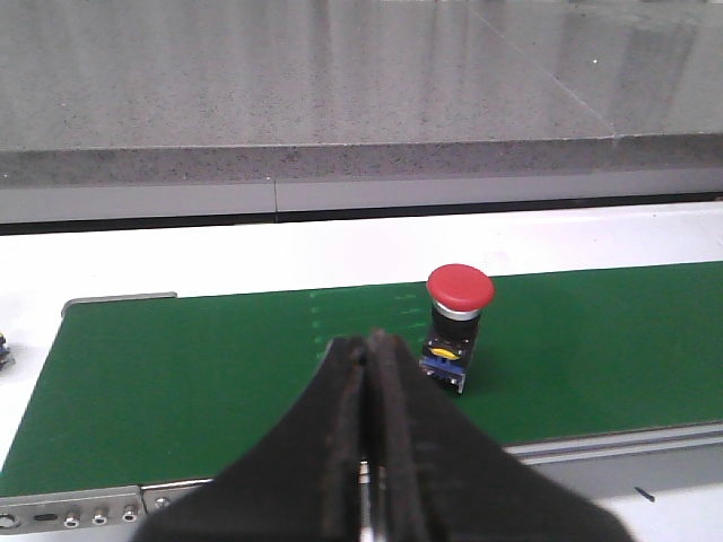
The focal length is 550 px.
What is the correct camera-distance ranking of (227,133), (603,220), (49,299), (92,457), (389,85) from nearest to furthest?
(92,457) < (49,299) < (227,133) < (603,220) < (389,85)

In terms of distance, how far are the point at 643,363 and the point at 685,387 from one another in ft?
0.091

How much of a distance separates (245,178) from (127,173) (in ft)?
0.379

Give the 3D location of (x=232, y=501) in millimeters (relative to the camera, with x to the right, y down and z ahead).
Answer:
(-14, 28, 60)

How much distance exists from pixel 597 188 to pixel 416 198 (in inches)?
8.43

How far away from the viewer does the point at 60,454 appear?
1.008ft

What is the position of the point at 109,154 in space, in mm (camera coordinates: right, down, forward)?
(-247, -89, 542)

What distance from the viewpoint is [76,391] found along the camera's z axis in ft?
1.125

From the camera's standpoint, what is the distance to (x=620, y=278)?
0.445 m

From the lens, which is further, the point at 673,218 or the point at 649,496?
the point at 673,218

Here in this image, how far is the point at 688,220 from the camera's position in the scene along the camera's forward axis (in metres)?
0.644

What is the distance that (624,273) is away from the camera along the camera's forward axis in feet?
1.475

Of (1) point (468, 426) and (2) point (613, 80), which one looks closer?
(1) point (468, 426)

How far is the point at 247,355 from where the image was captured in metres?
0.370

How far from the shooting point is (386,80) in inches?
28.27

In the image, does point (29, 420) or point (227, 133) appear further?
point (227, 133)

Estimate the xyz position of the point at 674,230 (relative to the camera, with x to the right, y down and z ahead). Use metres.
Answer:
(0.350, -0.017, 0.626)

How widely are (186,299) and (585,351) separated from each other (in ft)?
0.939

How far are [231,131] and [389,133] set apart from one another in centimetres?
16.6

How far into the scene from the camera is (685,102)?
0.694m

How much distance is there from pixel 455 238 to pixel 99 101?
0.428 m

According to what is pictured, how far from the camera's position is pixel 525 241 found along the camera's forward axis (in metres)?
0.602

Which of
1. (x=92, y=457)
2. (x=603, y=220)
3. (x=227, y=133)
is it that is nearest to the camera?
(x=92, y=457)
